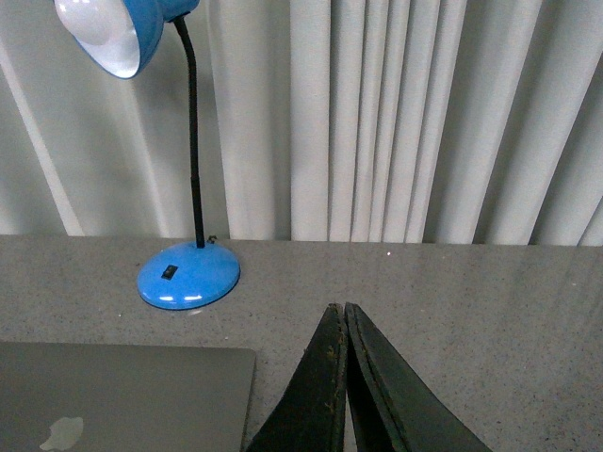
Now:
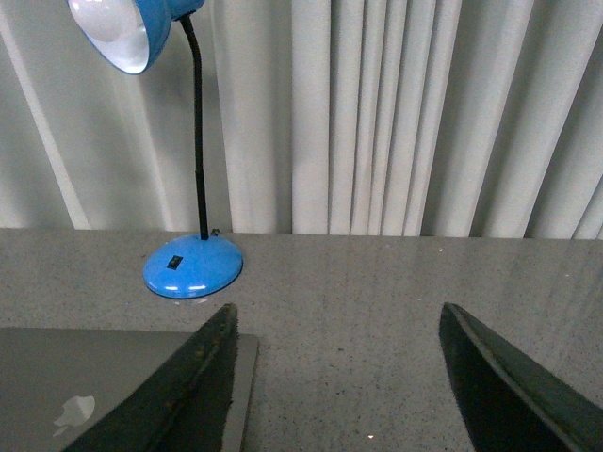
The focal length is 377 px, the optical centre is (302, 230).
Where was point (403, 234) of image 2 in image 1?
[405, 241]
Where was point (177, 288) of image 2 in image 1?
[172, 299]
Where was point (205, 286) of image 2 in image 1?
[201, 297]
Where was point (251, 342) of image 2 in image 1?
[247, 357]
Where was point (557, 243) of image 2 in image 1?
[563, 250]
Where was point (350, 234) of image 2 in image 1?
[351, 240]
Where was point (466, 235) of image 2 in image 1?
[469, 242]
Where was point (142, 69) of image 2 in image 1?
[134, 73]
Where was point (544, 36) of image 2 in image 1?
[551, 37]
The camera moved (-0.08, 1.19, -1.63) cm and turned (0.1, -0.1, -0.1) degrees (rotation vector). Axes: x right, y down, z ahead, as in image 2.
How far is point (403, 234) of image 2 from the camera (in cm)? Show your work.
Same point in image 1: (405, 241)
Lens distortion: small
Without the rotation = (405, 241) rotated by (-0.1, 0.1, 0.1) degrees = (406, 242)
Disparity in y = 242 − 234 = 8 px, too small to triangulate
Depth ≈ 61.7 cm
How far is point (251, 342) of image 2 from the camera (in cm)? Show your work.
Same point in image 1: (247, 357)
Lens distortion: small
Without the rotation = (247, 357) rotated by (-0.1, 0.1, 0.1) degrees = (247, 358)
Disparity in y = 358 − 342 = 16 px
Pixels from centre = 358 − 230 = 128 px
Depth = (focal length × move down − pixels from centre × move ahead) / disparity = (377 × 1.19 − 128 × (-1.63)) / 16 = (448.63 − (-208.64)) / 16 = 657.27 / 16 = 41.1 cm
